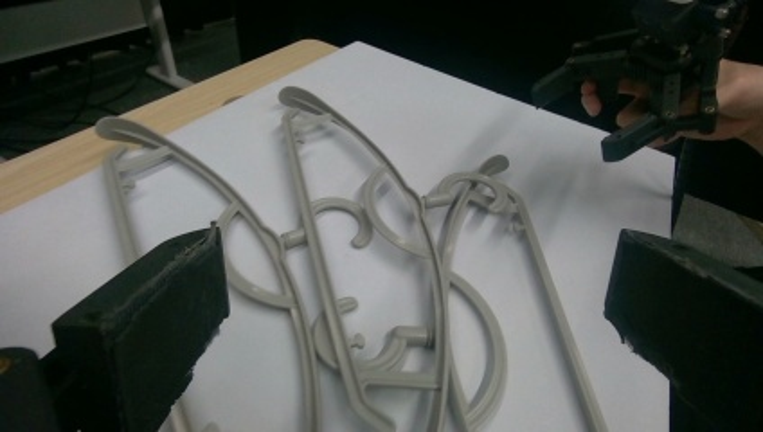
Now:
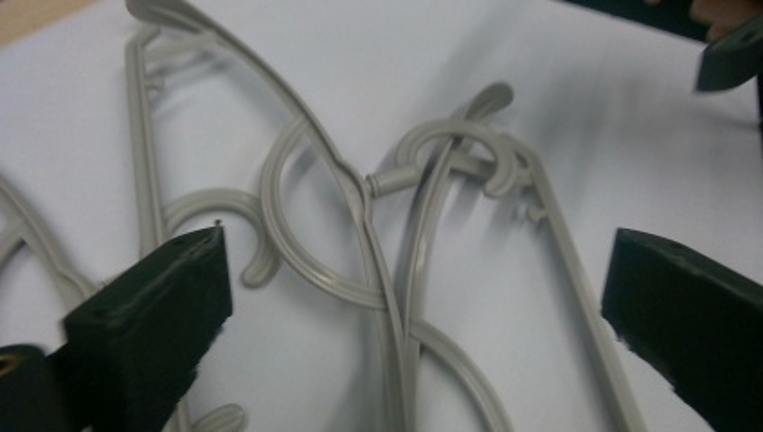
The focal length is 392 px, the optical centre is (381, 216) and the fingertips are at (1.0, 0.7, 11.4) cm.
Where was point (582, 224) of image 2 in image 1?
[550, 241]
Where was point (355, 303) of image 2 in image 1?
[418, 255]
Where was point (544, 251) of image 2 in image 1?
[523, 251]
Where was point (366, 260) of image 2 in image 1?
[422, 237]
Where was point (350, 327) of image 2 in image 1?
[413, 270]
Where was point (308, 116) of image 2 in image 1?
[389, 163]
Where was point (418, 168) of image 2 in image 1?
[451, 195]
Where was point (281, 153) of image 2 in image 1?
[373, 181]
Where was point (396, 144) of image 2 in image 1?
[439, 182]
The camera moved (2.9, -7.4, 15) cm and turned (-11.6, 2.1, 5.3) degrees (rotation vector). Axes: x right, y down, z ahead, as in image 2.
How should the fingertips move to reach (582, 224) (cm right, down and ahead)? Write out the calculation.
Same point in image 1: (550, 241)
Lens distortion: small
Corrected for the turn = (550, 241) rotated by (11.6, -2.1, -5.3) degrees = (533, 146)
Parallax in y = 146 - 224 = -78 px
Pixels from centre = 146 - 216 = -70 px
Depth = (focal length · move down - pixels from centre · move ahead) / parallax = (392 · (-7.4) - (-70) · 15) / (-78) = (-2900.8 - (-1050)) / (-78) = -1850.8 / (-78) = 23.7 cm
Right of the camera = (x - centre x) · depth / focal length = (582 - 381) · 23.7 / 392 = 12.2 cm
Down from the camera = (y - centre y) · depth / focal length = (224 - 216) · 23.7 / 392 = 0.5 cm
From the fingertips = (right, down, depth) - fingertips = (12.2, 0.5, 23.7) - (1.0, 0.7, 11.4) = (11.2, -0.2, 12.3) cm
If I closed now, would that point be between the fingertips? no
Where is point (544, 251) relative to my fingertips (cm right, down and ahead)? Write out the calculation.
Same point in image 1: (523, 251)
Lens distortion: small
Corrected for the turn = (523, 251) rotated by (11.6, -2.1, -5.3) degrees = (507, 159)
Parallax in y = 159 - 251 = -92 px
Pixels from centre = 159 - 216 = -57 px
Depth = (focal length · move down - pixels from centre · move ahead) / parallax = (392 · (-7.4) - (-57) · 15) / (-92) = (-2900.8 - (-855)) / (-92) = -2045.8 / (-92) = 22.2 cm
Right of the camera = (x - centre x) · depth / focal length = (544 - 381) · 22.2 / 392 = 9.2 cm
Down from the camera = (y - centre y) · depth / focal length = (251 - 216) · 22.2 / 392 = 2.0 cm
From the fingertips = (right, down, depth) - fingertips = (9.2, 2.0, 22.2) - (1.0, 0.7, 11.4) = (8.2, 1.3, 10.8) cm
If I closed now, would that point be between the fingertips? no
